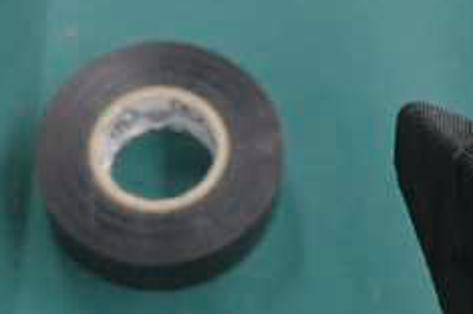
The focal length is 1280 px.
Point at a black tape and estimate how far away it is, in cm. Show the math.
Pixel: (172, 246)
Endpoints: (39, 153), (279, 177)
Size in the image = √((279 − 39)² + (177 − 153)²) = 241 px
Actual size ≈ 6.4 cm
Distance = focal length × actual size / size in the image = 1280 × 6.4 / 241 = 34.0 cm
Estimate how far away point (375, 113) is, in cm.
36.1
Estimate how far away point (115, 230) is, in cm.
32.7
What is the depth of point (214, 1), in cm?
38.2
